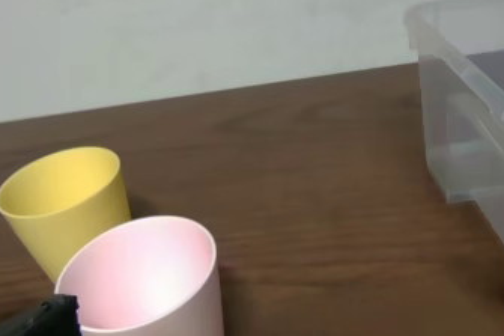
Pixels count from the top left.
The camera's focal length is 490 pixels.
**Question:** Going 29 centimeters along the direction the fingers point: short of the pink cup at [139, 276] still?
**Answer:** no

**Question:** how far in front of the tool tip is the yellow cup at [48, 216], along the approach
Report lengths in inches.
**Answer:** 6.5

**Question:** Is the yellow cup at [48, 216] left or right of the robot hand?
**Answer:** left

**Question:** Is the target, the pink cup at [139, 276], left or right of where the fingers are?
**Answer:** left

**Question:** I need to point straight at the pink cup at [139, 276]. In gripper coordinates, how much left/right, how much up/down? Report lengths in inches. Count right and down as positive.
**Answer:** (-3.7, 4.6)

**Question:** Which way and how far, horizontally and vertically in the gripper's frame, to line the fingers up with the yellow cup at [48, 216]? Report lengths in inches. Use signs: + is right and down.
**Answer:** (-5.9, 3.6)

